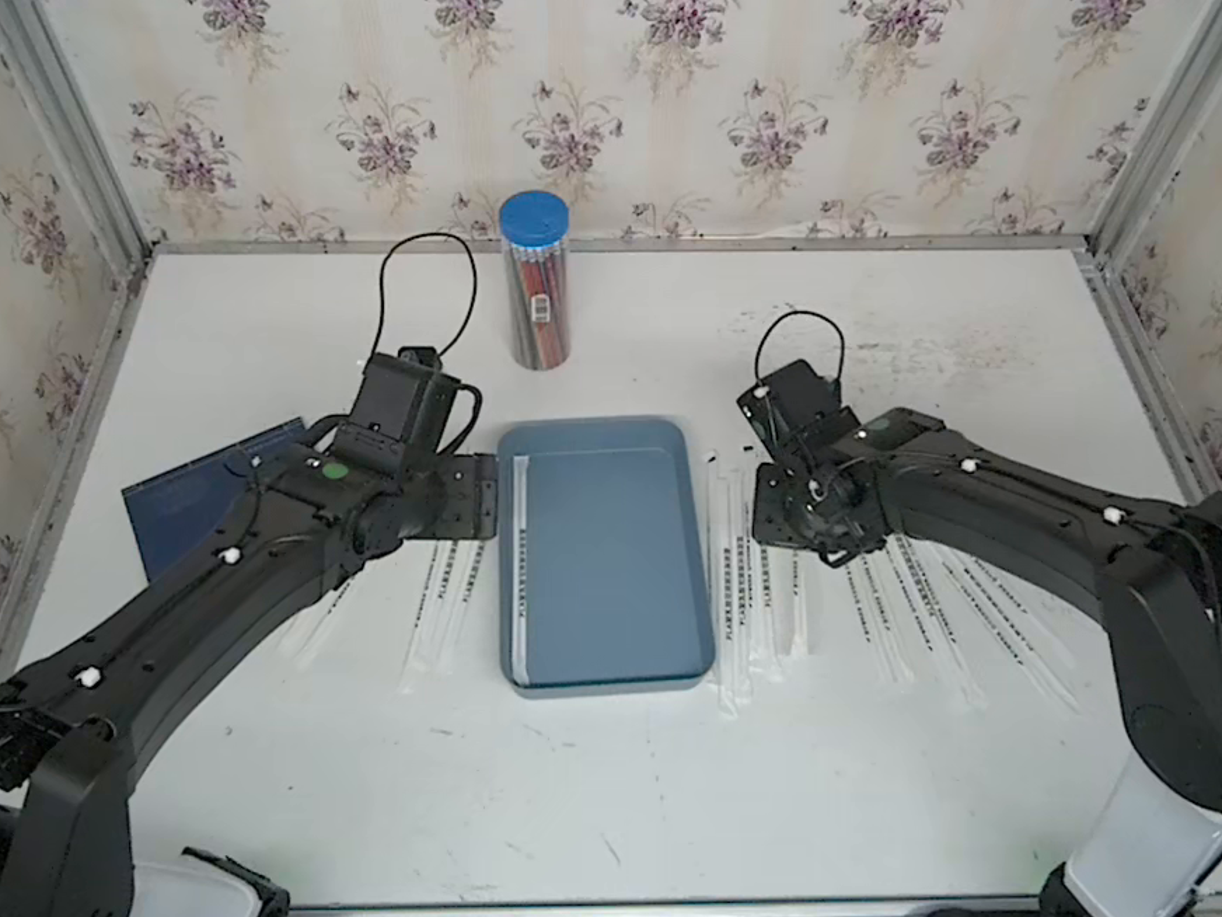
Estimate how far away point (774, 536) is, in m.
0.847
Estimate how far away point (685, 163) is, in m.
1.195
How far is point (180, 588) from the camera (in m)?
0.513
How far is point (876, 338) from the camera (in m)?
1.154
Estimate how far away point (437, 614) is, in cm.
93.0
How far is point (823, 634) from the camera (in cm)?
91.4
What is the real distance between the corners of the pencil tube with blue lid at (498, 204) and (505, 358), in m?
0.193
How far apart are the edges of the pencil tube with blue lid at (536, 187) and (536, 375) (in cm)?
21.6
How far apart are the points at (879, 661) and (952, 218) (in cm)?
59.6
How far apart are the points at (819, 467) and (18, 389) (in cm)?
78.7
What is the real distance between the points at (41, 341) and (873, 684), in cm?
90.8
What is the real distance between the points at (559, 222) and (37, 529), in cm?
61.9
